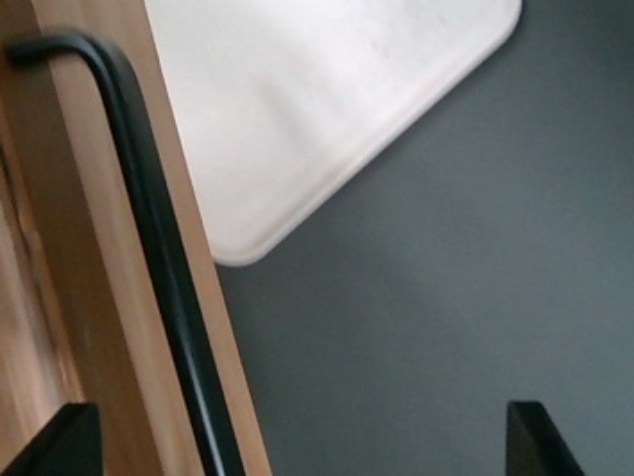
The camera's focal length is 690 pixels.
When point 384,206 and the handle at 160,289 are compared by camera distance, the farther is point 384,206.
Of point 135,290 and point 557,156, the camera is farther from point 557,156.
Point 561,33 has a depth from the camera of 0.393 metres.
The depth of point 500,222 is 0.429 metres.
